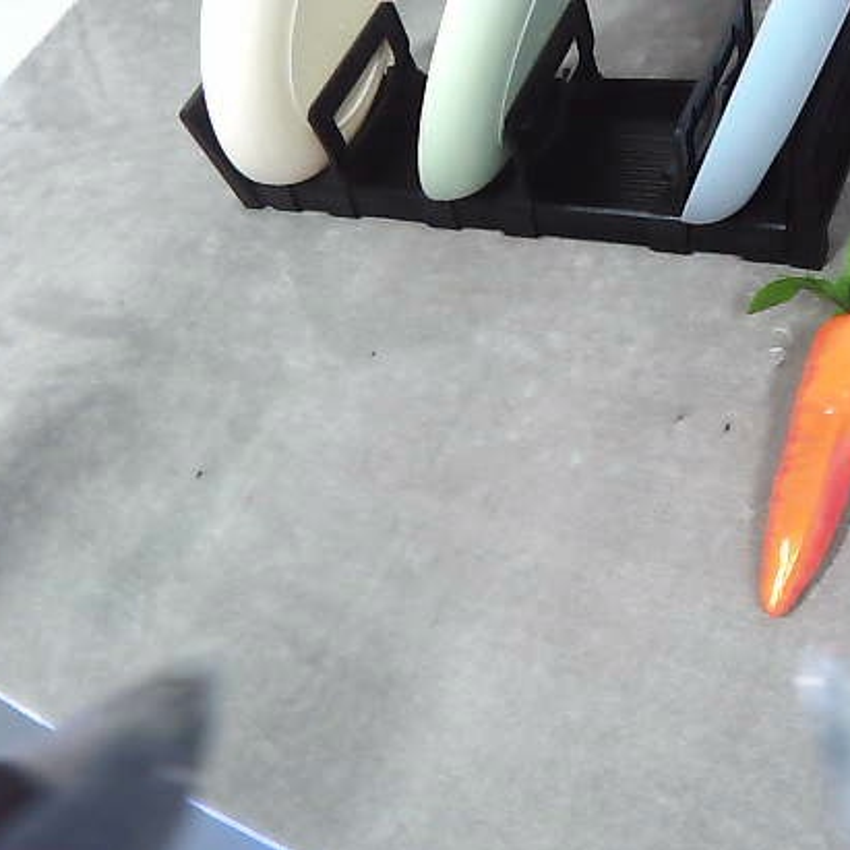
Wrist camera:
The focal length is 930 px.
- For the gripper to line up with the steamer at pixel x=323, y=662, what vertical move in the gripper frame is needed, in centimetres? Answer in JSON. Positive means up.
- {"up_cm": null}
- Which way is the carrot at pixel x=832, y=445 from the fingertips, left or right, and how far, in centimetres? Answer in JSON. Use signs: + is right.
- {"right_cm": 13.1}
